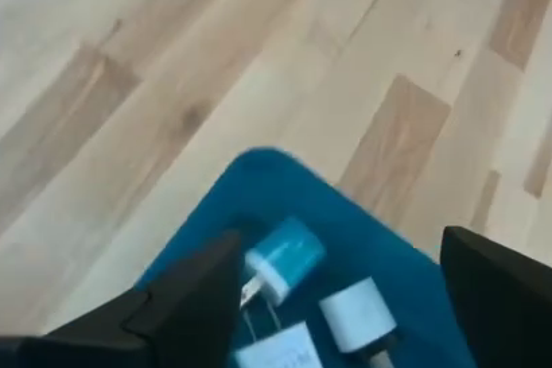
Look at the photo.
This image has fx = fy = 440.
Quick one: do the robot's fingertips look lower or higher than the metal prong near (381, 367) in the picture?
Higher.
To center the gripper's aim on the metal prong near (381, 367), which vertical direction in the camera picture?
Down.
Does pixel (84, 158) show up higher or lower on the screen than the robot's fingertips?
Higher.
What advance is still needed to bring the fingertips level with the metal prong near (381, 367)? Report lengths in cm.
About 8.4 centimetres.
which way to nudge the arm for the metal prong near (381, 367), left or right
Right.
